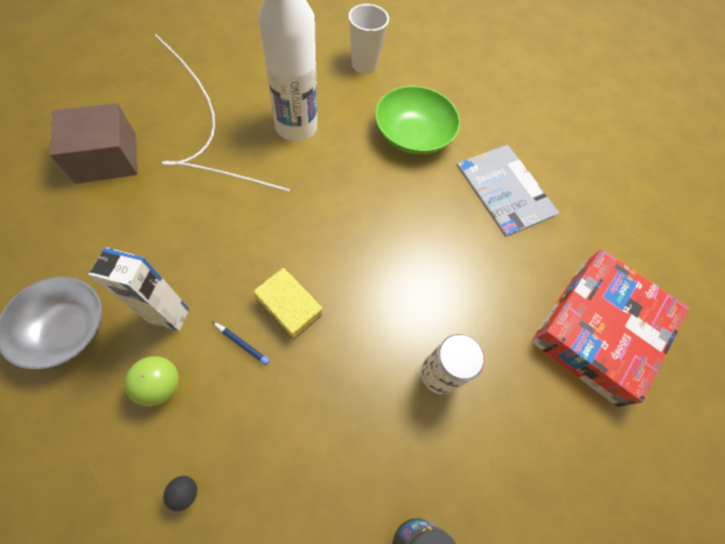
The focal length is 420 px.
distance the surface at x=68, y=103 and the bowl @ x=417, y=119 0.720 metres
Tell which is farther away: the surface at x=595, y=264 or the box @ x=139, y=287. the surface at x=595, y=264
Distance to the surface at x=641, y=6 exceeds distance to the cup @ x=367, y=39 by how much? 0.282 metres
From where this photo was taken, how far away is the can @ x=452, y=364? 0.563 metres
which one closer to camera, the surface at x=286, y=123 or the surface at x=486, y=14? the surface at x=286, y=123
Check: the bowl @ x=417, y=119 nearer than 0.4 metres to camera? no
